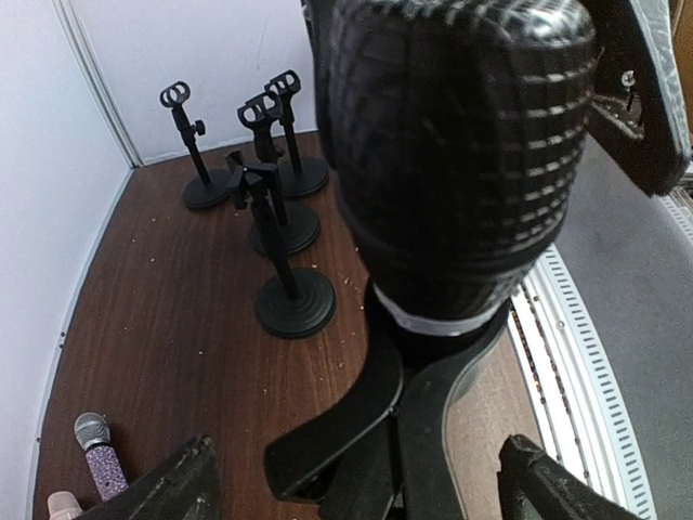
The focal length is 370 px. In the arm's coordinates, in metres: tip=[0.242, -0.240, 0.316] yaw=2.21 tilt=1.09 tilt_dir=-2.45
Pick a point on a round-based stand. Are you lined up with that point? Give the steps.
Round-based stand: pixel (299, 319)
Going straight down, the gripper lands at: (390, 499)
Error right in the picture ~ -0.108 m
Error up in the picture ~ 0.220 m
Picture right, in the arm's axes = (cos(yaw), sin(yaw)) = (cos(2.21), sin(2.21)) = (-0.597, 0.803)
Picture up, in the arm's axes = (-sin(yaw), cos(yaw)) = (-0.803, -0.597)
Move = error right * picture right + error up * picture up = -0.108 * (-0.597, 0.803) + 0.220 * (-0.803, -0.597) = (-0.112, -0.218) m
Target = tip + move = (0.242, -0.240) + (-0.112, -0.218) = (0.130, -0.458) m
Length of the move = sqrt((-0.112)**2 + (-0.218)**2) = 0.245 m
Lined up (within 0.02 m)? 0.245 >= 0.02, so no
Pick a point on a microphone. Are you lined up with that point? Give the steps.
Microphone: pixel (92, 432)
Going straight down, the gripper lands at: (390, 499)
Error right in the picture ~ -0.365 m
Error up in the picture ~ 0.035 m
Picture right, in the arm's axes = (cos(yaw), sin(yaw)) = (cos(2.21), sin(2.21)) = (-0.597, 0.803)
Picture up, in the arm's axes = (-sin(yaw), cos(yaw)) = (-0.803, -0.597)
Move = error right * picture right + error up * picture up = -0.365 * (-0.597, 0.803) + 0.035 * (-0.803, -0.597) = (0.190, -0.314) m
Target = tip + move = (0.242, -0.240) + (0.190, -0.314) = (0.432, -0.554) m
Length of the move = sqrt(0.190**2 + (-0.314)**2) = 0.367 m
Lined up (within 0.02 m)? 0.367 >= 0.02, so no
